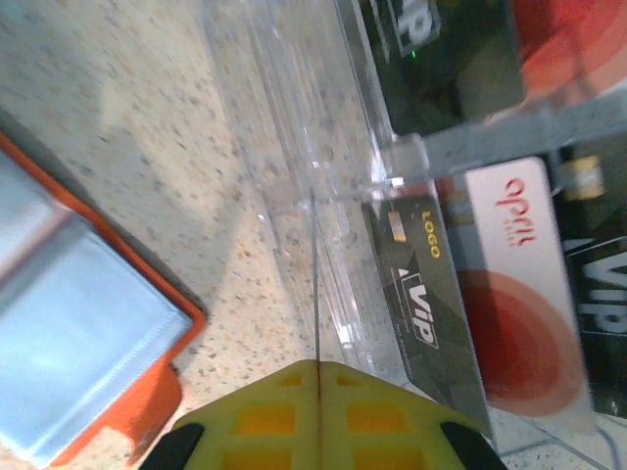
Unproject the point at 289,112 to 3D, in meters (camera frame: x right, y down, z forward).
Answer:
(-0.012, -0.060, 0.182)

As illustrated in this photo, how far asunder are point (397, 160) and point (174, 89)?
0.107m

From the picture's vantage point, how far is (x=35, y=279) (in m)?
0.160

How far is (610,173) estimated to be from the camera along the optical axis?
0.100 metres

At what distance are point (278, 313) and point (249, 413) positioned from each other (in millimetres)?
120

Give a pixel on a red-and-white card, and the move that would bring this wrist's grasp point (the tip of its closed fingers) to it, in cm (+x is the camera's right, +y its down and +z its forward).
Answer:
(519,294), offset (6.3, -1.7, 2.7)

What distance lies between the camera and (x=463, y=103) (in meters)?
0.113

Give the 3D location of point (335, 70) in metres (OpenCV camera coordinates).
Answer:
(0.010, -0.081, 0.183)

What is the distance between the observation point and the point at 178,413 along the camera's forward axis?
188 mm

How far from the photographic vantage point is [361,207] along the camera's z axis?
0.611 ft

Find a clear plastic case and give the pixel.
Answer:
[294,147]

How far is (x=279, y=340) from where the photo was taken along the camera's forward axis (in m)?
0.192

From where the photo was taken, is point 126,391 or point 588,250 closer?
point 588,250

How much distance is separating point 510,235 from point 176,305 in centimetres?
14.2

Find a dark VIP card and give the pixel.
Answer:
[416,284]

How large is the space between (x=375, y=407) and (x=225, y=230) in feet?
0.424

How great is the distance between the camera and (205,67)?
0.574 ft

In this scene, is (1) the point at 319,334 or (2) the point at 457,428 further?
(1) the point at 319,334

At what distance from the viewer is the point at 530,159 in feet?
0.347

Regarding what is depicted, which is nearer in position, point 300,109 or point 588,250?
point 588,250
